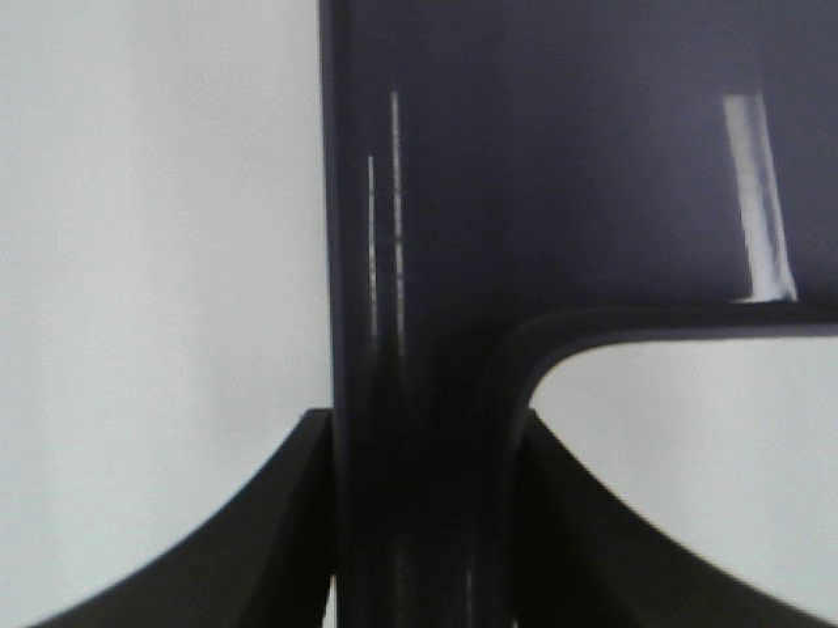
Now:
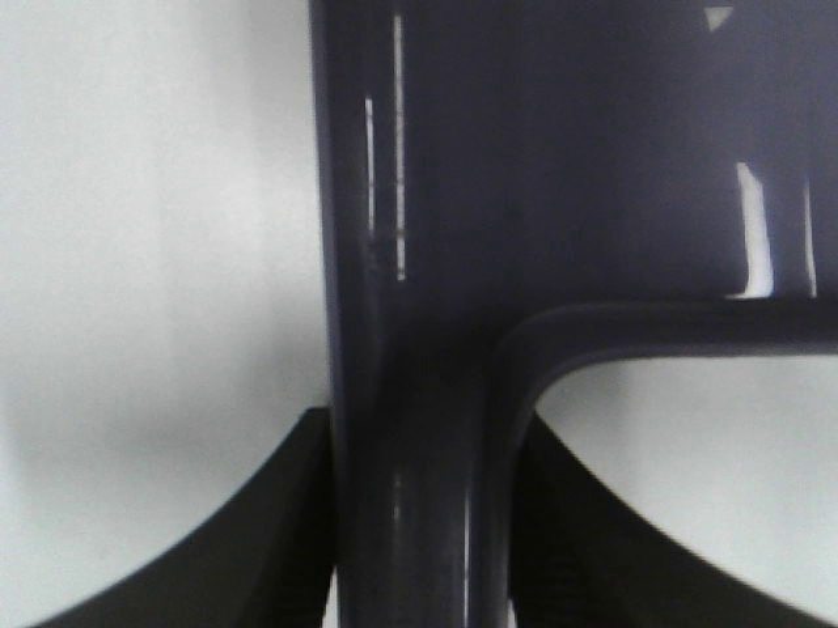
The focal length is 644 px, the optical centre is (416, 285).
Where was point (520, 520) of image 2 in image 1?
on the gripper
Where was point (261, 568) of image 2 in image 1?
on the gripper
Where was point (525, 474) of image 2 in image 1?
on the gripper
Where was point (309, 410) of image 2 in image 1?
on the gripper
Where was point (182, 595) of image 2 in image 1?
on the gripper
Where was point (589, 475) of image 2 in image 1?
on the gripper
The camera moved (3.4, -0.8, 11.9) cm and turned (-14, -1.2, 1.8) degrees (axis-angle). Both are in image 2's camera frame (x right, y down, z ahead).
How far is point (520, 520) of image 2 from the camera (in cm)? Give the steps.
In image 1: it moves with the camera, so can't triangulate
Estimated depth: about 10.3 cm
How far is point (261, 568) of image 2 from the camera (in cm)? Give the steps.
In image 1: it moves with the camera, so can't triangulate
Estimated depth: about 7.0 cm
